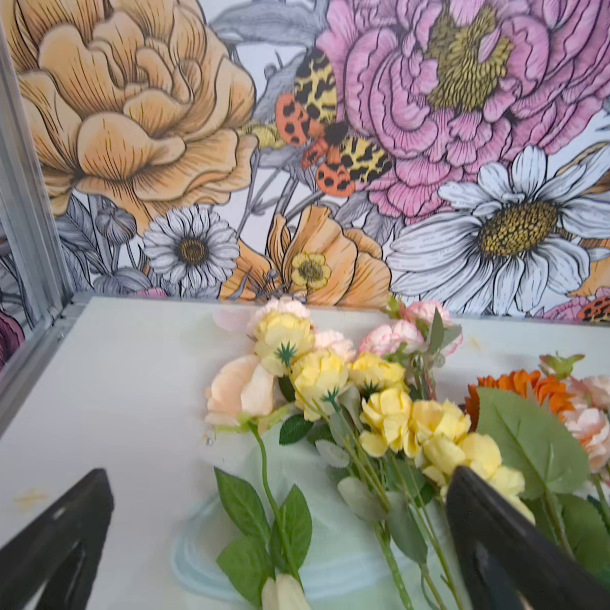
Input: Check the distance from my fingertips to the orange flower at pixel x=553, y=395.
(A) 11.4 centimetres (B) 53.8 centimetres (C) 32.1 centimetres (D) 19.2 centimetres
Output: C
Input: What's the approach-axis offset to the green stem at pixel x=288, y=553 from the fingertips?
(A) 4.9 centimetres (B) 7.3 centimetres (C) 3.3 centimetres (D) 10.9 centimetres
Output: B
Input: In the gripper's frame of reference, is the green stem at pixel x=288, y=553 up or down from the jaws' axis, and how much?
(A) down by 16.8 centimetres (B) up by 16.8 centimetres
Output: A
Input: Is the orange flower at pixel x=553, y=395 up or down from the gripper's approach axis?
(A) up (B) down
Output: B
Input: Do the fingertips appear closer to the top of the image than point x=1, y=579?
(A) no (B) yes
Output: B
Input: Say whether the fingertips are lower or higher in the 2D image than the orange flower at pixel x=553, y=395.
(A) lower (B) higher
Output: A
